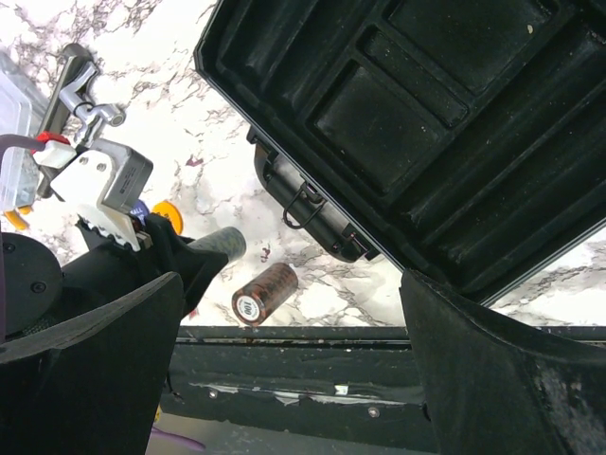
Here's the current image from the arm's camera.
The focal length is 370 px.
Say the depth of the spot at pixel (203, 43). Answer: about 31.7 cm
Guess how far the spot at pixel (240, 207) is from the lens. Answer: about 41.4 cm
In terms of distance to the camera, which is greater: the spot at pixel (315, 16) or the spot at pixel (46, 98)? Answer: the spot at pixel (46, 98)
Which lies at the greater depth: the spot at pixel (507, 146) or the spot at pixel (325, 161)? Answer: the spot at pixel (325, 161)
